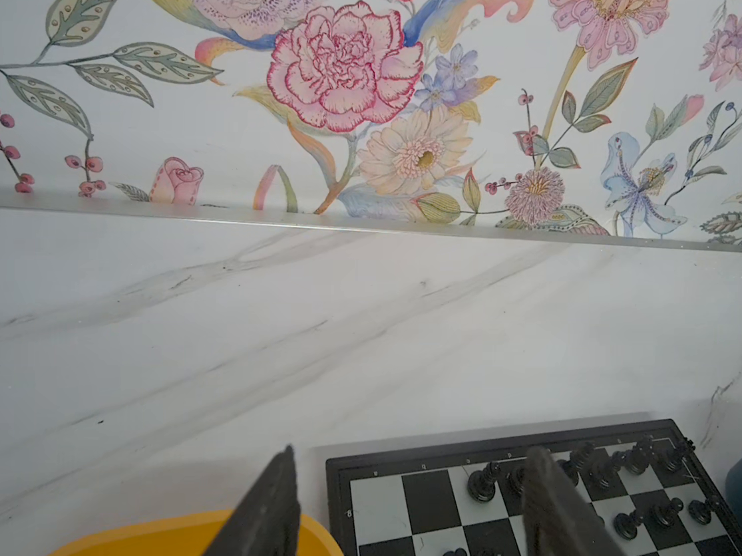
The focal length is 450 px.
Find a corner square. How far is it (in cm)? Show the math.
Pixel: (429, 492)
Endpoints: (406, 505), (454, 496)
Span in pixels = √((454 - 406)² + (505 - 496)²) = 49 px
Real span ≈ 3.5 cm
Depth = focal length · real span / span in pixels = 450 · 3.5 / 49 = 32.1 cm
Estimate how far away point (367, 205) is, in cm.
57.4
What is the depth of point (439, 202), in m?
0.599
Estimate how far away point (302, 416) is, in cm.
34.9
